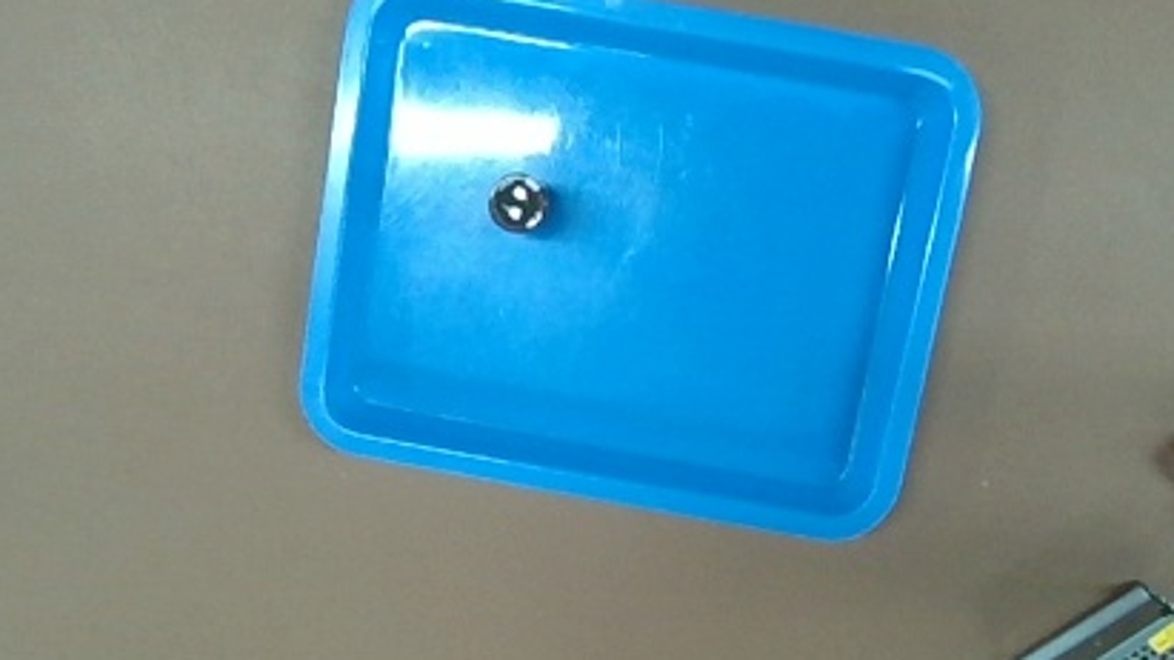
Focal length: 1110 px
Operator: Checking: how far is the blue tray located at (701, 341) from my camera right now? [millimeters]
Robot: 624 mm
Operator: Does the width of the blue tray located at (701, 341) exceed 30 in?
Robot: No
